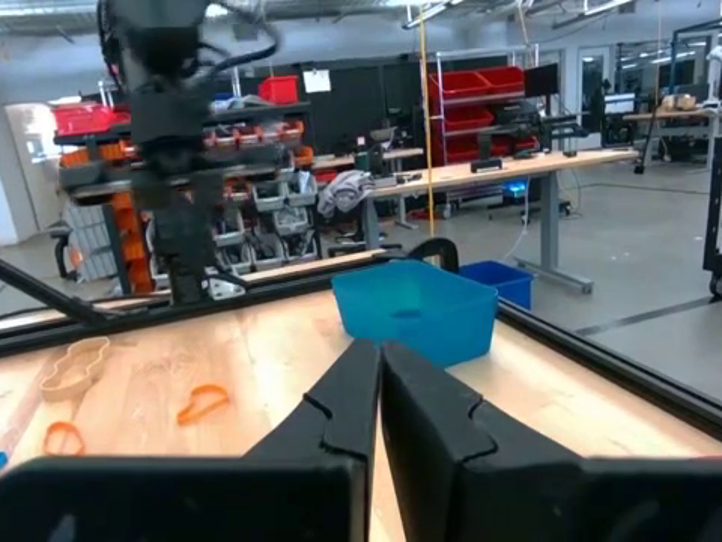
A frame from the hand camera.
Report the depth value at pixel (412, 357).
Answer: It's roughly 9.2 cm from the lens.
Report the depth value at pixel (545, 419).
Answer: It's roughly 40.7 cm from the lens.
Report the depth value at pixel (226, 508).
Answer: It's roughly 3.4 cm from the lens.
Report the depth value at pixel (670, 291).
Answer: It's roughly 276.4 cm from the lens.
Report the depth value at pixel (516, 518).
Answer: It's roughly 4.4 cm from the lens.
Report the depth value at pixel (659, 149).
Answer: It's roughly 566.1 cm from the lens.
